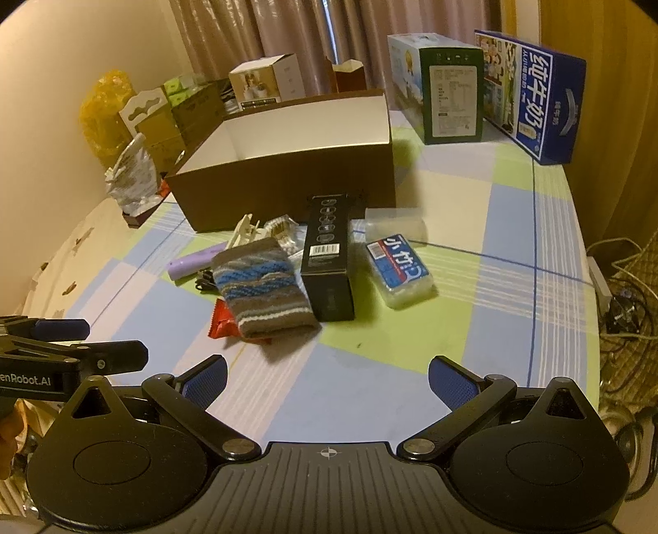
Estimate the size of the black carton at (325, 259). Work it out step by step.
Actual span ≈ 14.8 cm
Edges: (323, 195), (328, 321)
Span in the image = √((328 - 323)² + (321 - 195)²) = 126 px
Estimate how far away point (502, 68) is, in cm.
44.2
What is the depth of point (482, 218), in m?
0.397
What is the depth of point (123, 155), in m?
1.017
